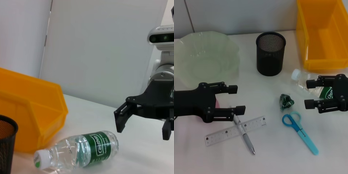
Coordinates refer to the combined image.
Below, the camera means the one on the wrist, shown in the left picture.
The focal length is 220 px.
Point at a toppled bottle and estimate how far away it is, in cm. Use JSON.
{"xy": [77, 151], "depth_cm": 40.8}
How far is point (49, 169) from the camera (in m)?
0.418
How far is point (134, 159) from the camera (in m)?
0.518
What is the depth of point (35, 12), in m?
0.711
